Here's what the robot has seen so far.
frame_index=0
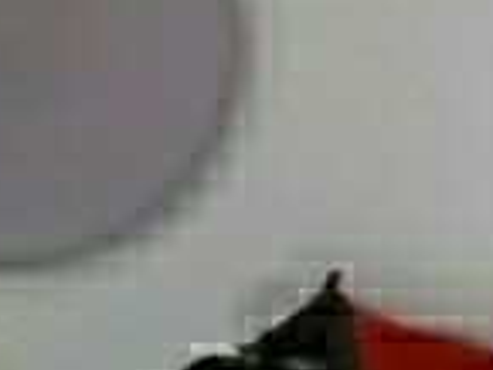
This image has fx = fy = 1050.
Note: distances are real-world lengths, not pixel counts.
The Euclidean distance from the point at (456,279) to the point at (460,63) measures five inches.
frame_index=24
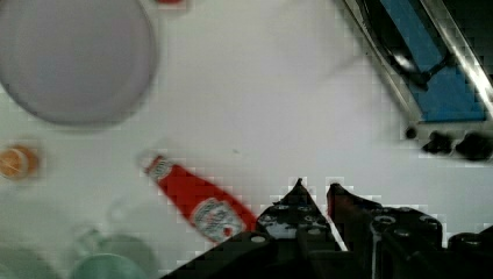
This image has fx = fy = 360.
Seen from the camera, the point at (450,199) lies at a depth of twenty-two inches.
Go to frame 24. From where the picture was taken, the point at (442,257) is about three inches away.
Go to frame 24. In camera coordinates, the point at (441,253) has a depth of three inches.
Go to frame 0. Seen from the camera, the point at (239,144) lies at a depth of twenty-three inches.
